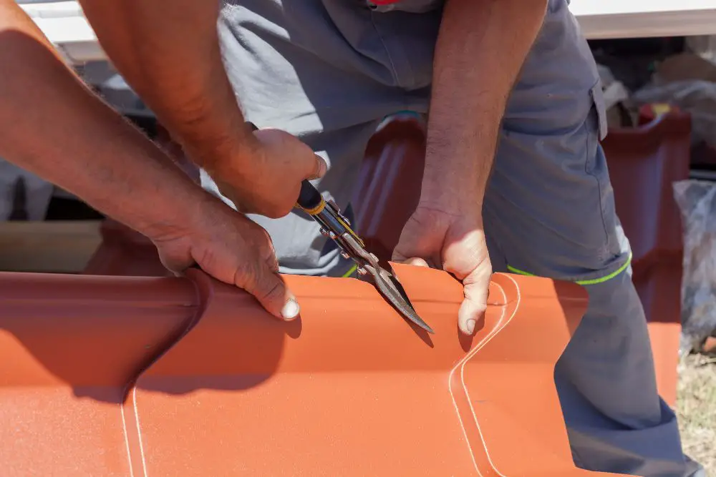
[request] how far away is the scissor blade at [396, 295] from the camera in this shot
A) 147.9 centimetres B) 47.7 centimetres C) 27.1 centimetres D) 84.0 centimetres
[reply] D) 84.0 centimetres
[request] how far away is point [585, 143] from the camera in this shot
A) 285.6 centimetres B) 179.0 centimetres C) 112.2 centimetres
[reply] C) 112.2 centimetres
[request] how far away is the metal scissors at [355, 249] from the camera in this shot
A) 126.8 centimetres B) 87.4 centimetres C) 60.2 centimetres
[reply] B) 87.4 centimetres
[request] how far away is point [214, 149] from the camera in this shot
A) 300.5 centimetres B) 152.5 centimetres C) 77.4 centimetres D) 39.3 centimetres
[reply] C) 77.4 centimetres
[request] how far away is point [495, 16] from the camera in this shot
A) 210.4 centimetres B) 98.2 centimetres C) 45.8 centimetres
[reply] B) 98.2 centimetres
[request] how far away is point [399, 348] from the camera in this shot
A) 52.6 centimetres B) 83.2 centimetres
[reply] B) 83.2 centimetres
